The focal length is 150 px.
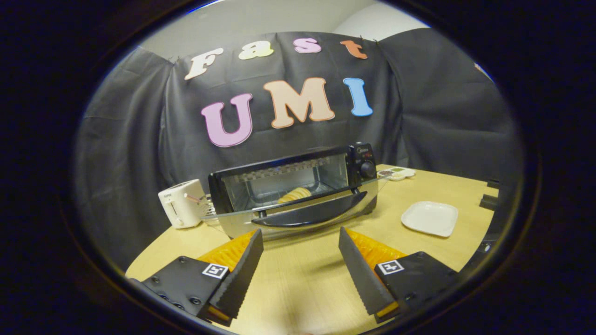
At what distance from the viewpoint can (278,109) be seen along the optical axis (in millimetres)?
701

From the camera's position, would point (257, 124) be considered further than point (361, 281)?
Yes

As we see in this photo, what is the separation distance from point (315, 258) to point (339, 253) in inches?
1.81

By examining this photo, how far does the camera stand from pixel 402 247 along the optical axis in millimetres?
205

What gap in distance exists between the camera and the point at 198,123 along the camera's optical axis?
0.651 meters

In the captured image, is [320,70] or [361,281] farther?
[320,70]

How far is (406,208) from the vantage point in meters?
0.338

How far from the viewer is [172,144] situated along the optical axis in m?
0.645

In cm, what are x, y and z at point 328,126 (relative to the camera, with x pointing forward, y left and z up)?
(77.5, -15.3, 29.2)

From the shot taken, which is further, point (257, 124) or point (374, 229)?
point (257, 124)

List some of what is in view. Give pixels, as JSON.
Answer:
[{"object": "toaster oven", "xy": [291, 179]}, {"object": "oven door", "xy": [298, 211]}]

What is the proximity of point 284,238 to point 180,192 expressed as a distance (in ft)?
1.187

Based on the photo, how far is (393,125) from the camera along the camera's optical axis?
0.858 meters

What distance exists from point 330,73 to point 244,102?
1.760 ft

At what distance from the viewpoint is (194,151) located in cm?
68.2

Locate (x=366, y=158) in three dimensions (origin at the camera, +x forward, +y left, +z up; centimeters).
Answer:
(30.4, -14.0, 3.6)

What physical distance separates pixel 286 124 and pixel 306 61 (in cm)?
49.5

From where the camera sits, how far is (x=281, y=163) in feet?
0.846
